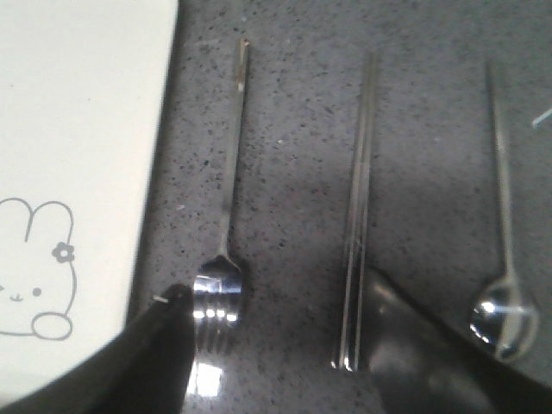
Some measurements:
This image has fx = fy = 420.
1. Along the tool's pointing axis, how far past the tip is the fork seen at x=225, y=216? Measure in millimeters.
127 mm or so.
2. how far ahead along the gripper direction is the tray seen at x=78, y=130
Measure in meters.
Approx. 0.149 m.
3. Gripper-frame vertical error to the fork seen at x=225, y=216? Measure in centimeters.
You'd move 2.5 cm down.
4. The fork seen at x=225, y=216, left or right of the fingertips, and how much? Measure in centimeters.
Looks like 3.2 cm to the left.
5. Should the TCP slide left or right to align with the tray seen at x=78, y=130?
Should be left.
